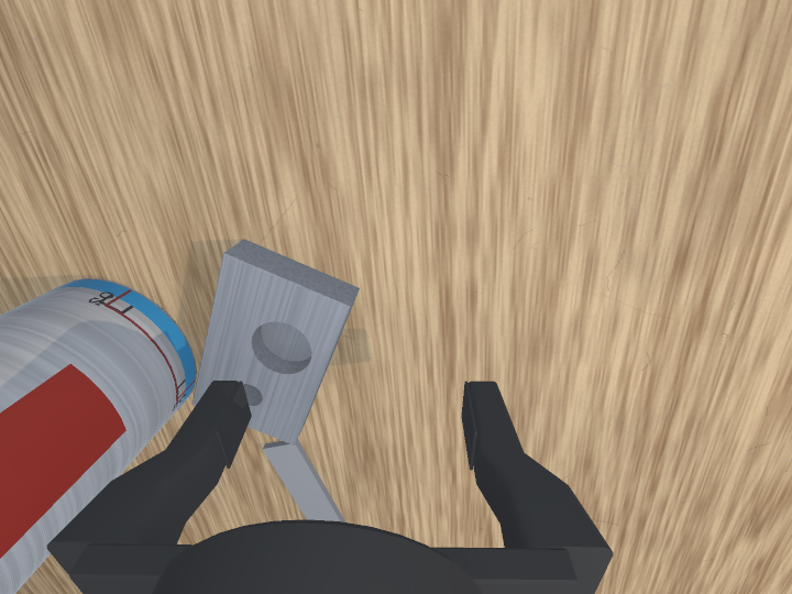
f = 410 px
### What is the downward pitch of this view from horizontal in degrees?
approx. 62°

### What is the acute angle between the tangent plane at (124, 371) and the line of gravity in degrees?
approx. 0°

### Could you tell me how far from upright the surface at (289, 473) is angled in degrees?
approx. 90°

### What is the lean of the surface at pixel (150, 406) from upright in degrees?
approx. 0°

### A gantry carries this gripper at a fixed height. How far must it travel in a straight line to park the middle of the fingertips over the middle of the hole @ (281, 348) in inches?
approx. 1.2 inches

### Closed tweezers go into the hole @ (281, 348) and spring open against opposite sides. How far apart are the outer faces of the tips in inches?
approx. 0.9 inches

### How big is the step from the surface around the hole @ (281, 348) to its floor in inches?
approx. 0.3 inches

